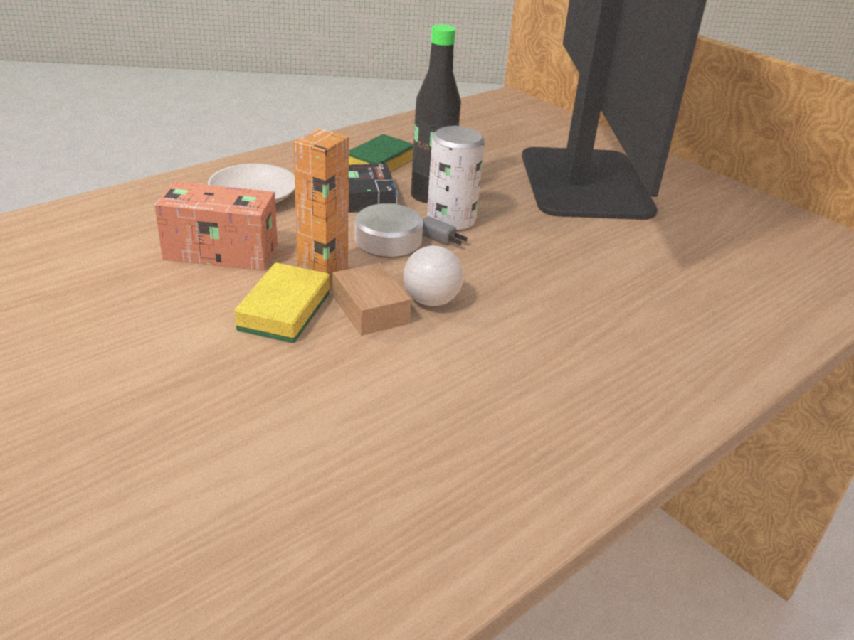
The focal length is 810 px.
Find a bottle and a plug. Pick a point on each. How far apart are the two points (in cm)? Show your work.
Bottle: pixel (434, 107), depth ~ 104.6 cm
Plug: pixel (441, 232), depth ~ 102.4 cm
Offset across the image ~ 16.4 cm
Depth offset = 104.6 - 102.4 = 2.2 cm
Straight-line distance = sqrt(offset across the image**2 + depth offset**2) = sqrt(16.4**2 + 2.2**2) = 16.5 cm
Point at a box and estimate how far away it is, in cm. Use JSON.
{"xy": [370, 186], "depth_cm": 108.8}
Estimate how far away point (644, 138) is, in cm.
93.5
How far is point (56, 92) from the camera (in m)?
3.242
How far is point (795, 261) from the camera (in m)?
1.056
